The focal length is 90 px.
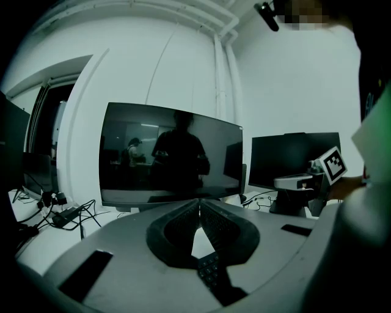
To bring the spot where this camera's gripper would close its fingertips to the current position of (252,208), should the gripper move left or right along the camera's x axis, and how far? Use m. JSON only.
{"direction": "right", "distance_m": 0.317}

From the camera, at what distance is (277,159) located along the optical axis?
434mm

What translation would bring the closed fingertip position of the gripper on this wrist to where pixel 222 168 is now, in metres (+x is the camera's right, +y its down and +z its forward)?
(0.105, 0.008, 0.299)

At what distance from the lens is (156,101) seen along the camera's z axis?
50.7cm

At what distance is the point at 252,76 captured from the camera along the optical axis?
31.95 inches

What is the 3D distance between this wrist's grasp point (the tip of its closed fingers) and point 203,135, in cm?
29.5

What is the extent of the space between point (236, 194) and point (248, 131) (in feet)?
2.39

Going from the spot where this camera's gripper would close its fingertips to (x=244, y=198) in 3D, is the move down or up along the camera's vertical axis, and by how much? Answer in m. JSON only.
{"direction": "down", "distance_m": 0.241}

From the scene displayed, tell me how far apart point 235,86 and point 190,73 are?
46.0 centimetres

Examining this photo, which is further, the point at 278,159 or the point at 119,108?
the point at 278,159

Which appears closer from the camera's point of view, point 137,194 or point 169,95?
point 137,194

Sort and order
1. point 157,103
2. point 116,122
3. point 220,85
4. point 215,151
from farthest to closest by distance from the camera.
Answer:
1. point 220,85
2. point 157,103
3. point 215,151
4. point 116,122

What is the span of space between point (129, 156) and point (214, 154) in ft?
1.07

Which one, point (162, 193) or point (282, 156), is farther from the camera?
point (282, 156)

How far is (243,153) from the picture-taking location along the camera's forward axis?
2.611 feet

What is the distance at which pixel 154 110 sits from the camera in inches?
11.59

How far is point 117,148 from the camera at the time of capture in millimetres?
247

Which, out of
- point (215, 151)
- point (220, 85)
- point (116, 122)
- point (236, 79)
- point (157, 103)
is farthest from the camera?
point (236, 79)

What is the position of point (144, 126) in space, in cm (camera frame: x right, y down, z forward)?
(-18.0, -10.1, 28.2)

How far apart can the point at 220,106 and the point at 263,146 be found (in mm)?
412

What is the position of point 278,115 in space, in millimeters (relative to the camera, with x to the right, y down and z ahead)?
(732, -360, 635)

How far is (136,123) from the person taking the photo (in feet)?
0.89

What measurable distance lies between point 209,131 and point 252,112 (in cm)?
80.7

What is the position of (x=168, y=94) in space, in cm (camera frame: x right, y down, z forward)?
(-19.4, -41.2, 53.9)

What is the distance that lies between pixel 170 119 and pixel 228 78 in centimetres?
95.5

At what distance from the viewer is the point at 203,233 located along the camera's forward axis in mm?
292

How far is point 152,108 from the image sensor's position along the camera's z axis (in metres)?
0.29
